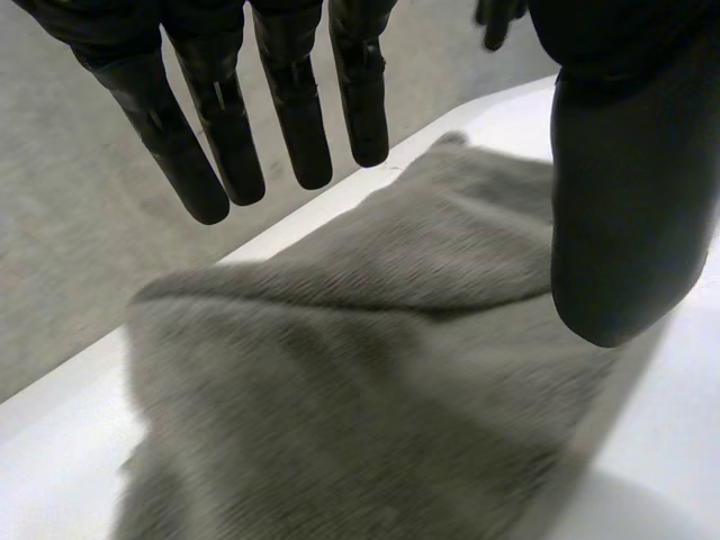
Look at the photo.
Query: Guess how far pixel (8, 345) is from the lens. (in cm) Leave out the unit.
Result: 51.3
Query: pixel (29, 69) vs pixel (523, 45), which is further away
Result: pixel (523, 45)
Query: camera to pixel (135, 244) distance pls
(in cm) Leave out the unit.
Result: 57.9
